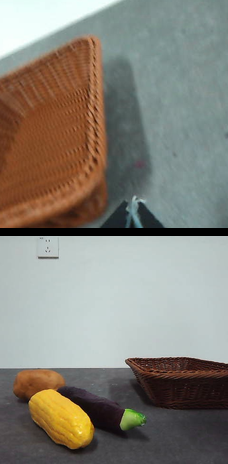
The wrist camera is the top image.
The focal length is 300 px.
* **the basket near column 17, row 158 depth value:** 38 cm
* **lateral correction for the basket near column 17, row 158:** Left
